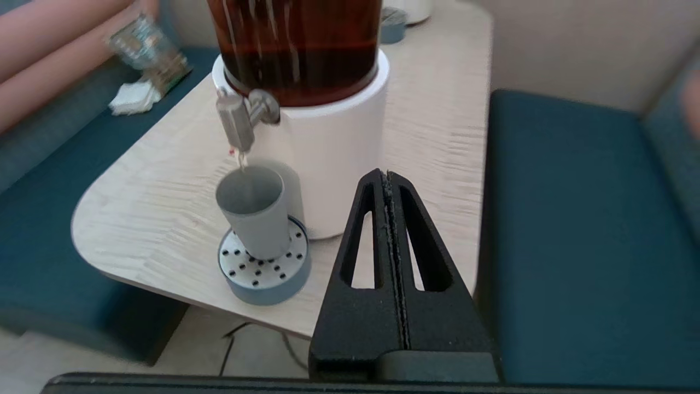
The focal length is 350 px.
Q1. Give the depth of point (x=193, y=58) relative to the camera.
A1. 147.8 centimetres

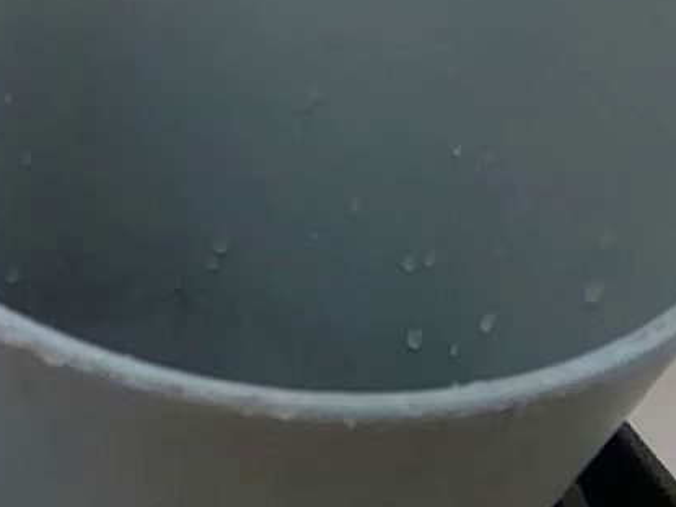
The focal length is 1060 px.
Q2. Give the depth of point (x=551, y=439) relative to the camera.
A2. 7.3 centimetres

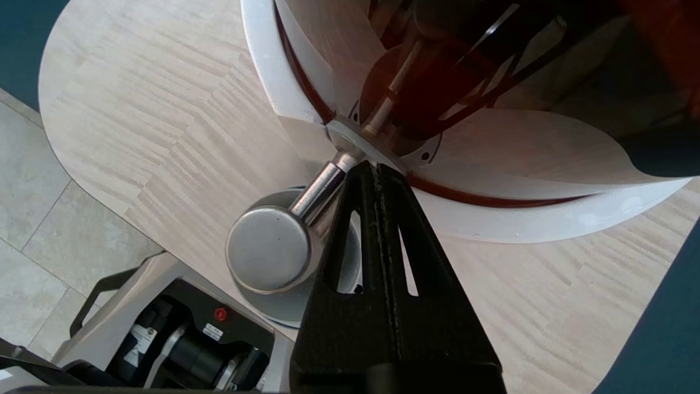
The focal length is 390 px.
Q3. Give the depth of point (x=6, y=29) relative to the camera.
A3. 70.2 centimetres

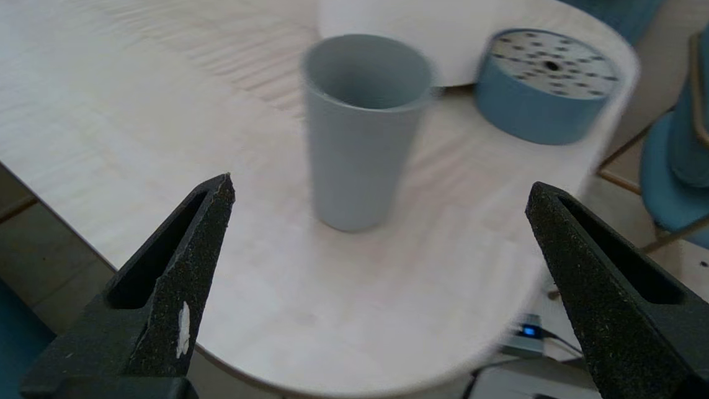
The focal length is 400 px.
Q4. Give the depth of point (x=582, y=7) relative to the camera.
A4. 111.2 centimetres

